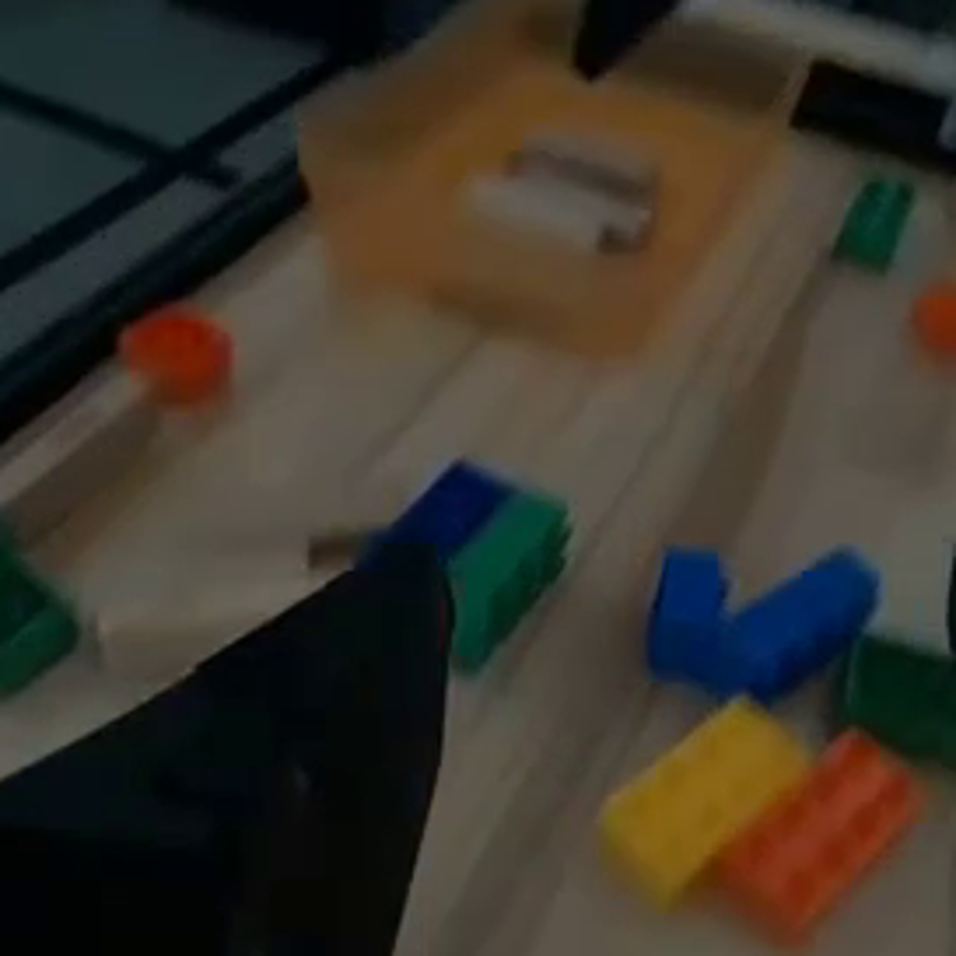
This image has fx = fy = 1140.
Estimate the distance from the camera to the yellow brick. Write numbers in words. fourteen inches
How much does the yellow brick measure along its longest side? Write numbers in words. three inches
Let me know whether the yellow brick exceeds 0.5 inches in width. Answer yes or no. yes
